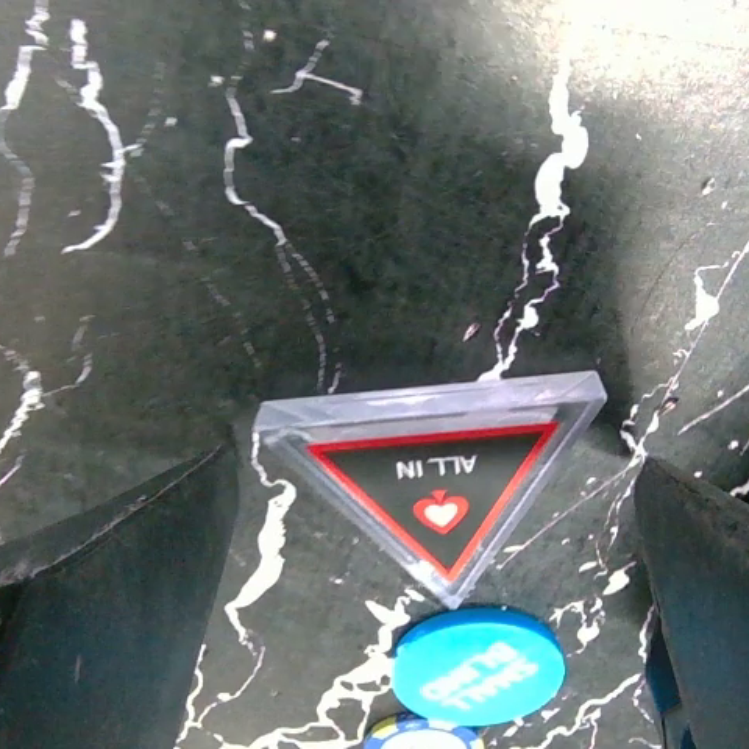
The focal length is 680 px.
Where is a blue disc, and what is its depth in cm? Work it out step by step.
Location: (479, 659)
Endpoints: (395, 667), (565, 667)
Size in pixels = 565 - 395 = 170 px
True size ≈ 4.8 cm
Distance = focal length × true size / size in pixels = 680 × 4.8 / 170 = 19.2 cm
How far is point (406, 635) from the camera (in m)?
0.189
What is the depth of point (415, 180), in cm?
11.9
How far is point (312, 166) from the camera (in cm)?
11.7
